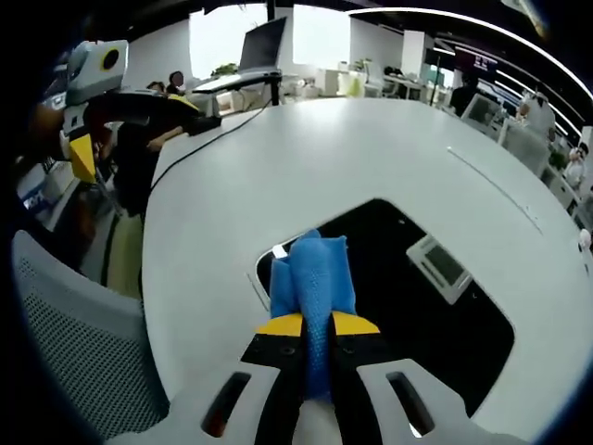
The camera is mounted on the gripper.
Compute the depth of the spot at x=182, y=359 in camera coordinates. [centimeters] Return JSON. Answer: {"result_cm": 10.2}
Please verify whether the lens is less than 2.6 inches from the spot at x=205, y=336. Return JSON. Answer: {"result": false}
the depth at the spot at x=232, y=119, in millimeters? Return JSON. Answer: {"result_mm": 460}
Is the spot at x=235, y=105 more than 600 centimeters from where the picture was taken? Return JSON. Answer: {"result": false}
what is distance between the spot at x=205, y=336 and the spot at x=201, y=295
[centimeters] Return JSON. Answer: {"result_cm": 3.7}
